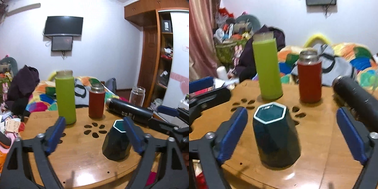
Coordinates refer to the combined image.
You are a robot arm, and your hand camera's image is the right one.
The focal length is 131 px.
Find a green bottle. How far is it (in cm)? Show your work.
Position in the image: (267, 70)
Edge pixels: (255, 68), (278, 65)
Apparent size = √((278 − 255)² + (68 − 65)²) = 23 px
Actual size ≈ 6.2 cm
Depth = focal length × actual size / apparent size = 131 × 6.2 / 23 = 35.3 cm
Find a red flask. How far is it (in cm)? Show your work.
Position in the image: (309, 80)
Edge pixels: (308, 48), (309, 104)
Apparent size = √((309 − 308)² + (104 − 48)²) = 56 px
Actual size ≈ 14.2 cm
Depth = focal length × actual size / apparent size = 131 × 14.2 / 56 = 33.2 cm
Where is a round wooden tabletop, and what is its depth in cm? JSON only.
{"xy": [315, 165], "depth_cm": 17.0}
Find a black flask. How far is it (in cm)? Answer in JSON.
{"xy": [366, 104], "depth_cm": 21.4}
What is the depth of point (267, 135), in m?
0.15
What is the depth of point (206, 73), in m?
1.73
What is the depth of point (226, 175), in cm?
16.1
